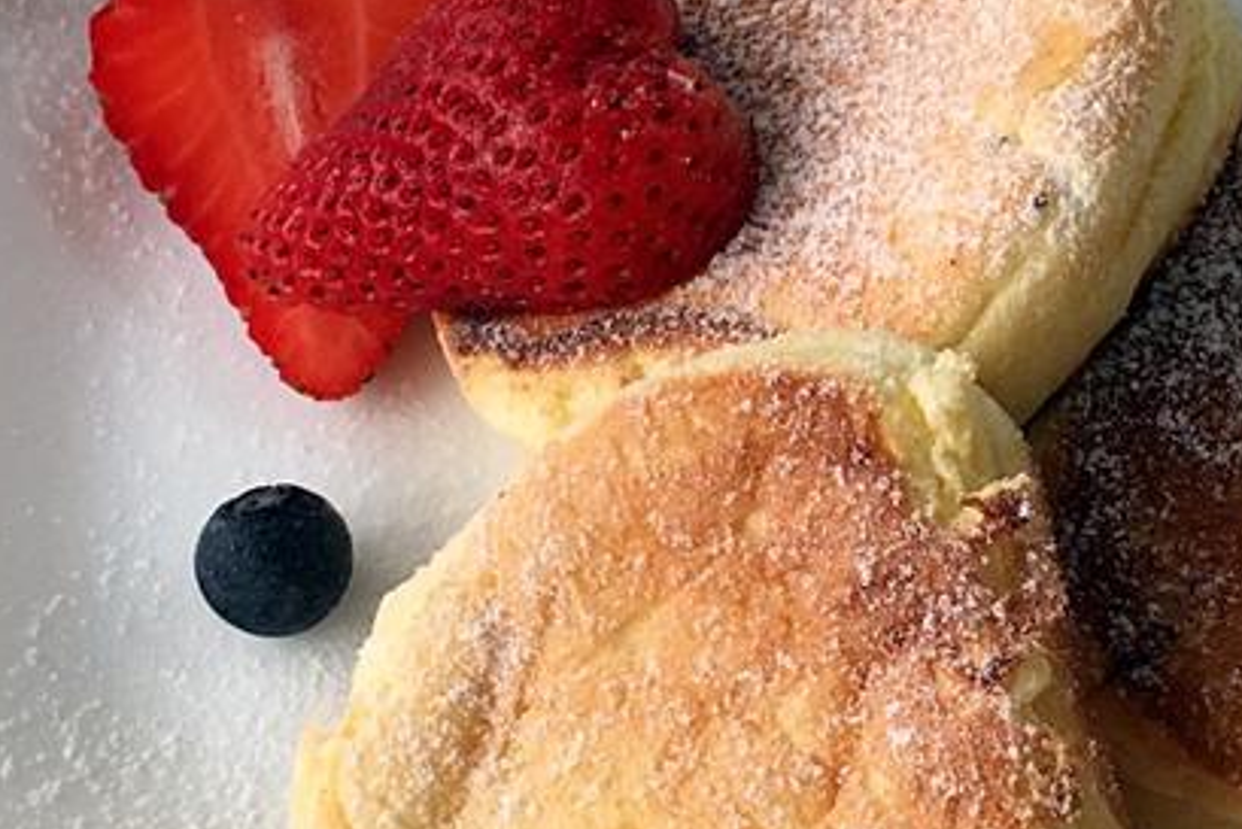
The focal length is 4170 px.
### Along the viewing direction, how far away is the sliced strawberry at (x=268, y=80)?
15.3in.

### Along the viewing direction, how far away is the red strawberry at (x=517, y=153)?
14.1in.

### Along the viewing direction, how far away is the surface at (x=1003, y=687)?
13.1in.

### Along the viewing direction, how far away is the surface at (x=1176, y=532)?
14.1in.

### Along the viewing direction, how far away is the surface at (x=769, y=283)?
14.2in.

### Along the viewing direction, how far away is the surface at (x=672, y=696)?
13.3in.

